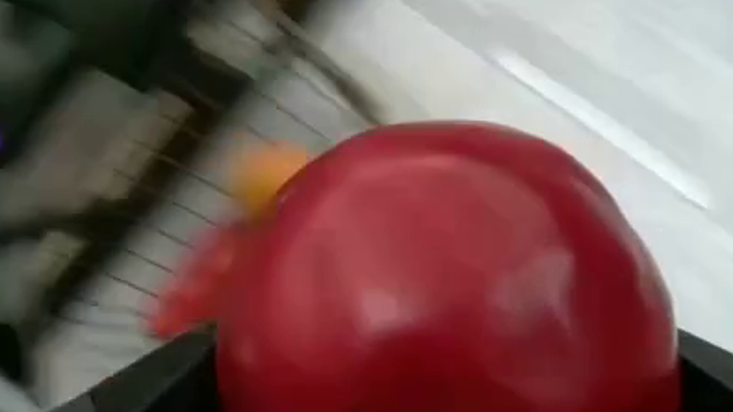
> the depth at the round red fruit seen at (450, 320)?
The depth is 7 centimetres.
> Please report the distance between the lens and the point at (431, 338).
Around 7 centimetres.
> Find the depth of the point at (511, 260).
Estimated at 7 centimetres.
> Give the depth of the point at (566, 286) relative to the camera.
Approximately 7 centimetres.
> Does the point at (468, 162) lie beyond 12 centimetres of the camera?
no
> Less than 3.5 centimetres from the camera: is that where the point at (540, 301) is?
no
